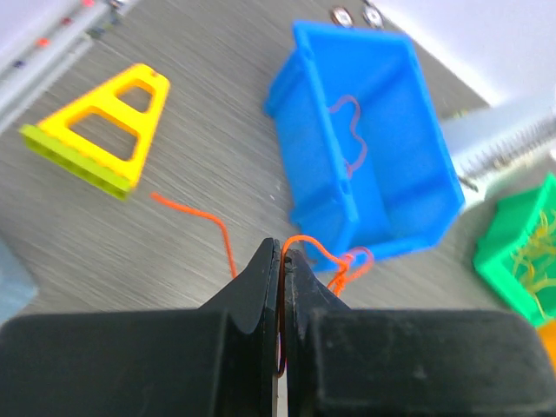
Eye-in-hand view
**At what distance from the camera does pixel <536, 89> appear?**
Approx. 61.3 centimetres.

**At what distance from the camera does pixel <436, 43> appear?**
Approx. 61.9 centimetres.

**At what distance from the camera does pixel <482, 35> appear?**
Approx. 57.9 centimetres.

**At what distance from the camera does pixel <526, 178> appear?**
Approx. 62.4 centimetres.

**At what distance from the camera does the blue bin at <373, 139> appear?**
Approx. 48.1 centimetres.

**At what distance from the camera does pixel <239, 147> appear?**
Approx. 42.5 centimetres.

